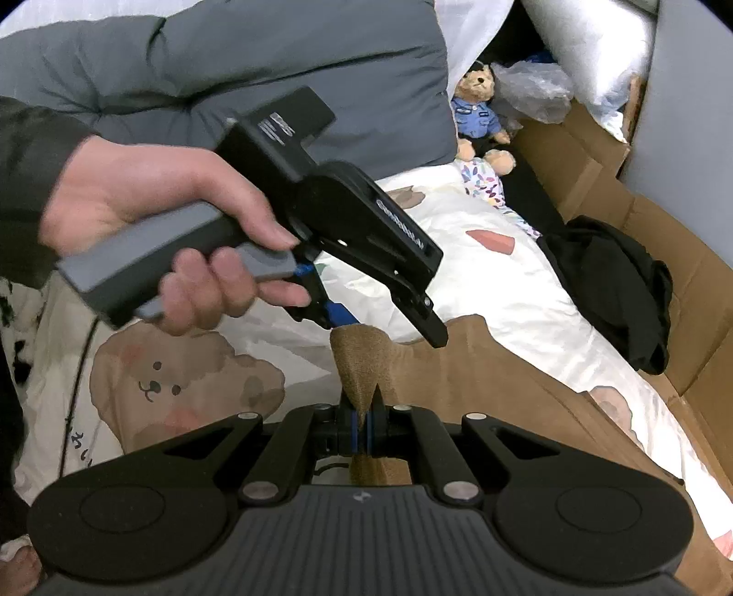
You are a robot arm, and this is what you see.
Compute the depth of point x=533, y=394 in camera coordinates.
33.1 cm

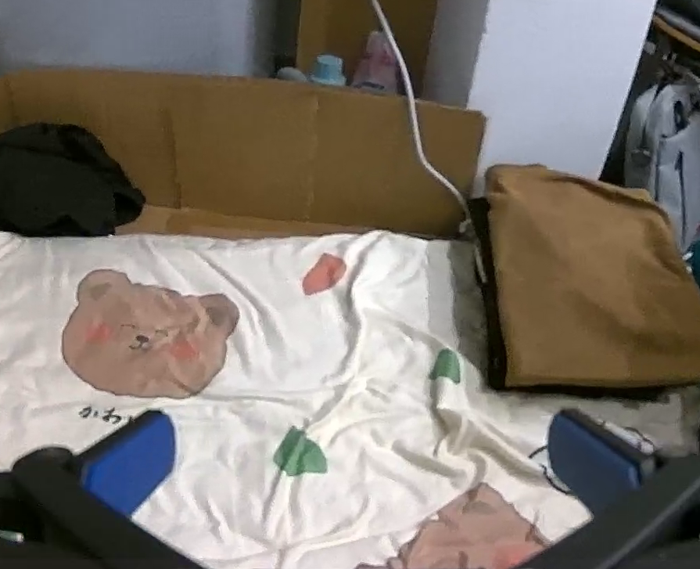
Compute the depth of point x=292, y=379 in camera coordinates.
60.7 cm

